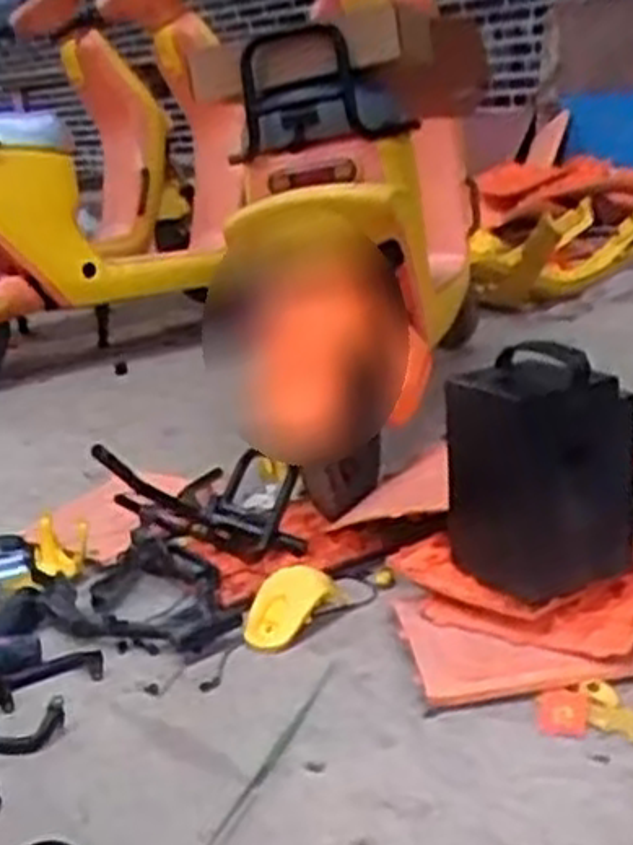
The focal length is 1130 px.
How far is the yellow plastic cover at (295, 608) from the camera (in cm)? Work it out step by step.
Edge pixels: (319, 569), (246, 645)
Physical span ≈ 14.7 cm
Apparent span = √((319 - 246)² + (645 - 569)²) = 105 px
Distance from the camera = focal length · physical span / apparent span = 1130 · 14.7 / 105 = 158.2 cm
